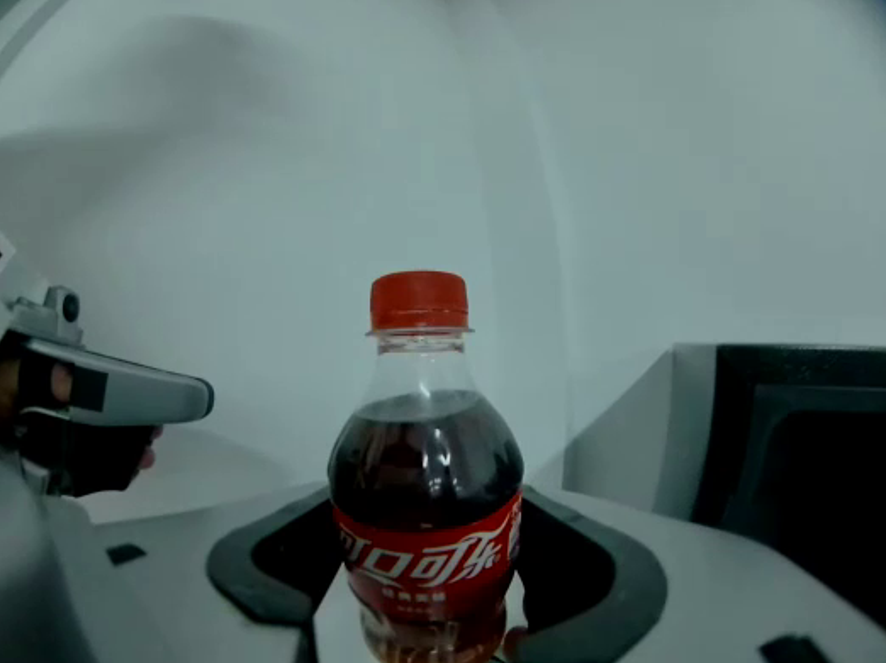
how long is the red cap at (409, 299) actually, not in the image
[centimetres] About 2.6 cm.
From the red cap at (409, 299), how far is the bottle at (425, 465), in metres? approx 0.041 m
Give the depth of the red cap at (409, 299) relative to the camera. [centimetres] Its depth is about 6.4 cm.
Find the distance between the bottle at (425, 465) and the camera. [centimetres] That's 5.8 cm.
